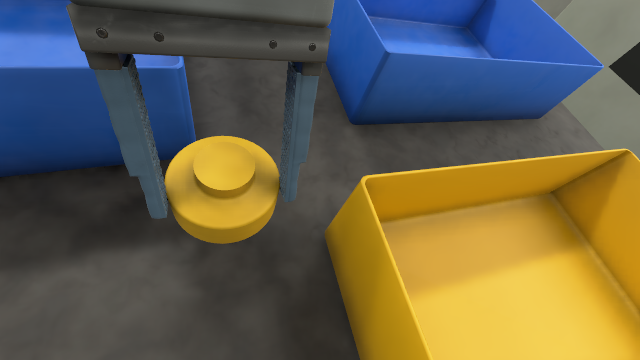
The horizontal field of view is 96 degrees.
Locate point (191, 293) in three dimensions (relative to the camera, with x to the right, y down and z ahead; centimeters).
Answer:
(-13.1, 11.5, 29.2)

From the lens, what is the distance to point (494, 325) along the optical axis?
1.156 ft

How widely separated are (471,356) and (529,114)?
52.2 cm

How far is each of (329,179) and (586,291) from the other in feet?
1.335

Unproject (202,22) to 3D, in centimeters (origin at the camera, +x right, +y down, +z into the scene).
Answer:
(-6.1, -8.1, 14.8)

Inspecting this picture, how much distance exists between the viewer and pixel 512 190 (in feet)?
1.413

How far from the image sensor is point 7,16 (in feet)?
1.360

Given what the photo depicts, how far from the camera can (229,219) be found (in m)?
0.240

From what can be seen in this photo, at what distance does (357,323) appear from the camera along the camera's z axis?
11.49 inches

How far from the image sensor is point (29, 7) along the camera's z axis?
17.10 inches

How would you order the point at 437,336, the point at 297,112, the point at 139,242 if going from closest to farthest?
the point at 297,112
the point at 139,242
the point at 437,336

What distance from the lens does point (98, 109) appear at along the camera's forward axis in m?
0.270

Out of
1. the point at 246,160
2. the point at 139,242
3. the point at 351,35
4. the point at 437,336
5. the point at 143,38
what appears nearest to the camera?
the point at 143,38

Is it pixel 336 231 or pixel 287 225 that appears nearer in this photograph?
pixel 336 231

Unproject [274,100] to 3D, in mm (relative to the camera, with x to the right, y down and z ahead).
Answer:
(-74, -129, 467)

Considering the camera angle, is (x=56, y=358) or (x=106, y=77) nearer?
(x=106, y=77)

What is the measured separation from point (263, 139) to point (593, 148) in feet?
2.384

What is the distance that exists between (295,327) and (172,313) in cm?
12.2

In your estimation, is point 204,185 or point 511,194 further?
point 511,194

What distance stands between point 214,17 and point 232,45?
0.015 metres

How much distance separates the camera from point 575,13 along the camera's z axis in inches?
64.30

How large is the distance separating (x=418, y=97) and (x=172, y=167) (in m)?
0.376

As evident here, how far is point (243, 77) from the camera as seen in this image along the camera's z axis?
47.7 cm
